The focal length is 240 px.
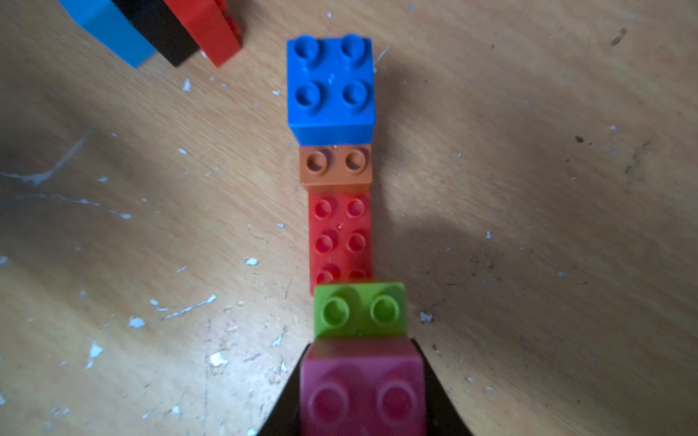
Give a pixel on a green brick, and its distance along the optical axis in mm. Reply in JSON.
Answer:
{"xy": [358, 310], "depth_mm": 82}

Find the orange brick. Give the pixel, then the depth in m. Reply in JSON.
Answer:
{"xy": [335, 164], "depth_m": 0.105}

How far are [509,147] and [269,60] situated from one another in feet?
0.505

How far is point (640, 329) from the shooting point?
0.139 metres

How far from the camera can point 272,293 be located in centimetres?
13.8

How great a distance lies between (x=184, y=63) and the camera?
0.149m

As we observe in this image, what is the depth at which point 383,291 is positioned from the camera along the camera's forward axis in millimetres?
83

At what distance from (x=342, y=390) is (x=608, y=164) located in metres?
0.193

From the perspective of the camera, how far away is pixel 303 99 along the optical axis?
89 mm

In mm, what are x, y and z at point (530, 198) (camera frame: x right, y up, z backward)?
(106, 10, -145)

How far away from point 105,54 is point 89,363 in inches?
6.59

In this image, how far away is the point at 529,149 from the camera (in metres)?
0.147

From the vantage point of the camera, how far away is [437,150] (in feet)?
0.479

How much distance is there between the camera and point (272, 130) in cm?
14.6

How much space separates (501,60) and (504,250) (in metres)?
0.110

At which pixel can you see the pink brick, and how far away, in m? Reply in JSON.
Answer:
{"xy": [362, 389], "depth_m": 0.063}

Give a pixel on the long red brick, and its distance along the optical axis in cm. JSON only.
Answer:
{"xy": [340, 238], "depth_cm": 11.9}

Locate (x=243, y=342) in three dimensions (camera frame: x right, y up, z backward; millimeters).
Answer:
(-60, -65, -135)

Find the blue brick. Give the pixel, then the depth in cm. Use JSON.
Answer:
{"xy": [330, 87], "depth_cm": 9.0}
